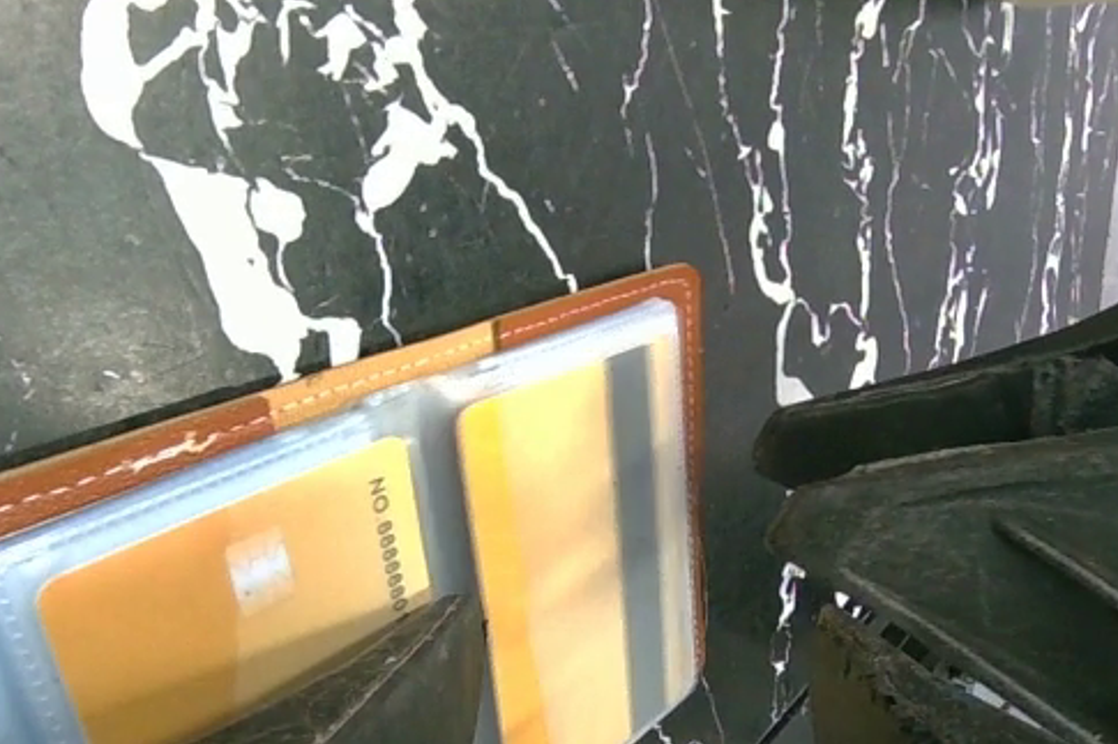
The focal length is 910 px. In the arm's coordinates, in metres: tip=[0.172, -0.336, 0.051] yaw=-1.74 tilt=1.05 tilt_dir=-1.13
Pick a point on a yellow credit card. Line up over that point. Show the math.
Yellow credit card: at (174, 632)
Spot straight below the gripper: (531, 584)
Gap right in the image ≈ -0.063 m
Gap up in the image ≈ 0.016 m (measured parallel to the ground, though from here the point appears below the landing spot)
Image right, in the arm's axes = (cos(yaw), sin(yaw)) = (cos(-1.74), sin(-1.74)) = (-0.168, -0.986)
Image up, in the arm's axes = (-sin(yaw), cos(yaw)) = (0.986, -0.168)
Move = gap right × image right + gap up × image up = -0.063 × (-0.168, -0.986) + 0.016 × (0.986, -0.168) = (0.026, 0.059) m
Target = tip + move = (0.172, -0.336) + (0.026, 0.059) = (0.198, -0.277) m
Length of the move = √(0.026² + 0.059²) = 0.064 m
Lined up before moving (within 0.02 m)? 0.064 ≥ 0.02, so no
